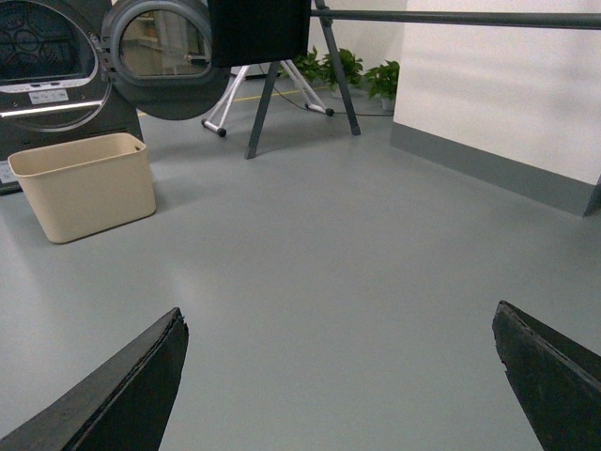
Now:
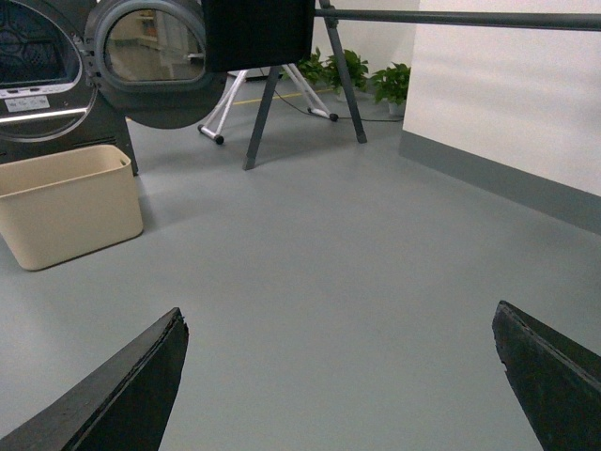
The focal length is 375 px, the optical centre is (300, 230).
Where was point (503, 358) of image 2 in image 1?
on the gripper
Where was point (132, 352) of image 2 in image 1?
on the gripper
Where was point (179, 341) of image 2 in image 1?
on the gripper
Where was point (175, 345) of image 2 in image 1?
on the gripper
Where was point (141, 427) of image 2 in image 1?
on the gripper
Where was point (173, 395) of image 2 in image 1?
on the gripper
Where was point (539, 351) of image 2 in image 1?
on the gripper
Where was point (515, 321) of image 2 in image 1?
on the gripper
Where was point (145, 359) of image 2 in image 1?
on the gripper
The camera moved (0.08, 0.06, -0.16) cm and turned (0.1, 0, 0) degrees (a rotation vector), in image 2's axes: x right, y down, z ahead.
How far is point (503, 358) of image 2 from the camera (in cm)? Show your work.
Same point in image 1: it moves with the camera, so can't triangulate
Estimated depth ≈ 9.6 cm
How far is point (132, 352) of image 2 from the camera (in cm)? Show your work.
Same point in image 1: it moves with the camera, so can't triangulate
Estimated depth ≈ 8.2 cm
